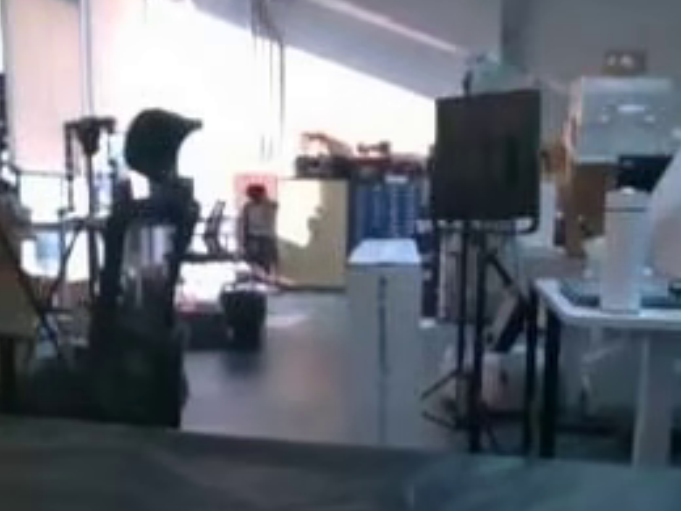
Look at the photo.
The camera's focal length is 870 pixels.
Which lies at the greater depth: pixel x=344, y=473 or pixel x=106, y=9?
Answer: Pixel x=106, y=9
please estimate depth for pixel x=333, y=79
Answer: 7.02 m
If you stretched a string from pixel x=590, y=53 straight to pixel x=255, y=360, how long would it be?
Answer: 4.08 m
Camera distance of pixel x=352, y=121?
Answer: 7.04 m
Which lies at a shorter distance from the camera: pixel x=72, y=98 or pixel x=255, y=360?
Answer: Pixel x=255, y=360
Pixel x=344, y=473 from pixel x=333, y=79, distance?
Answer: 6.59 m
